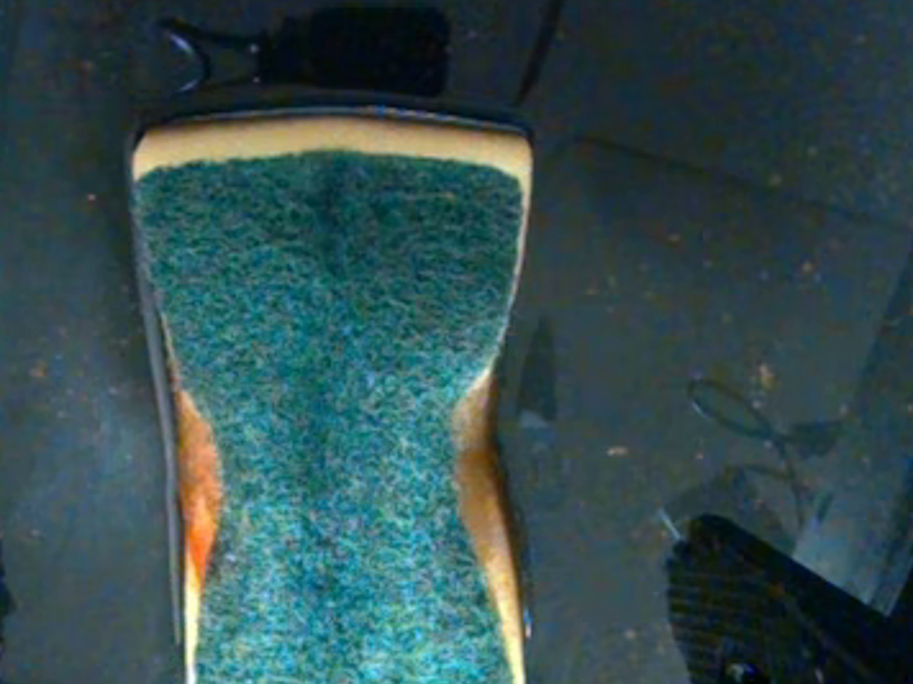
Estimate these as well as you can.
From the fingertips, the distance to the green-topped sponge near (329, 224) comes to 0.04 metres.
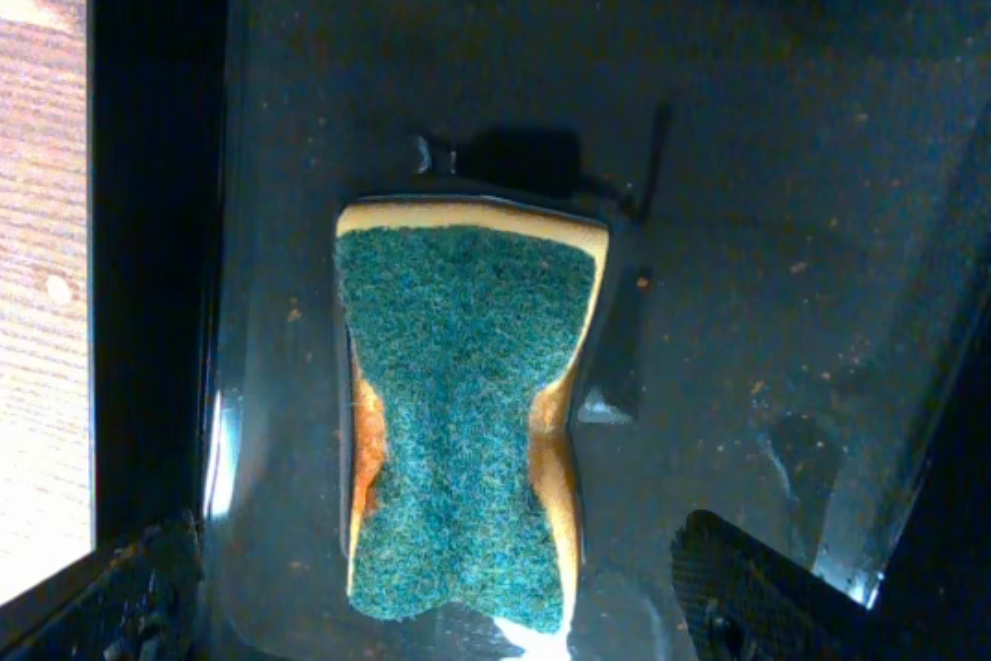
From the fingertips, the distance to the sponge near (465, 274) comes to 0.05 metres.
